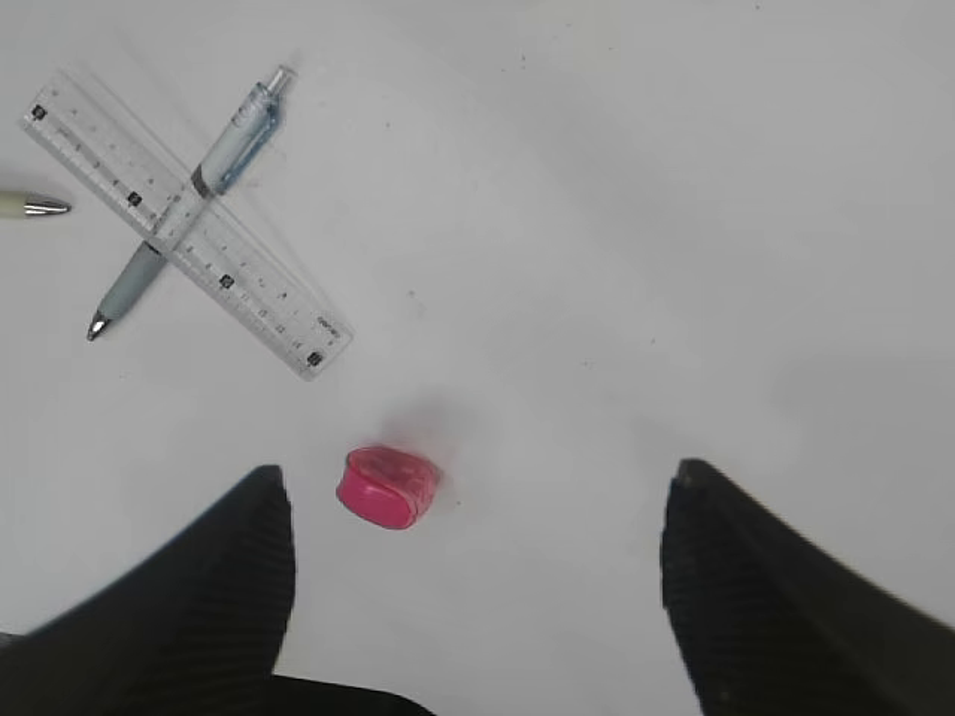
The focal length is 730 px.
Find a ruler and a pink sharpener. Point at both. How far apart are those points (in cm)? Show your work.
Ruler: at (75, 118), depth ≈ 30.5 cm
Pink sharpener: at (390, 485), depth ≈ 29.8 cm
Offset across the image ≈ 20.0 cm
Depth offset = 30.5 − 29.8 = 0.7 cm
Distance = √(offset across the image² + depth offset²) = √(20.0² + 0.7²) = 20.0 cm
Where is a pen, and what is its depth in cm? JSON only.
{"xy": [257, 120], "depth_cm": 30.4}
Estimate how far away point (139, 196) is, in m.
0.311
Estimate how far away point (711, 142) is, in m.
0.289
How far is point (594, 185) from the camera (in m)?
0.298
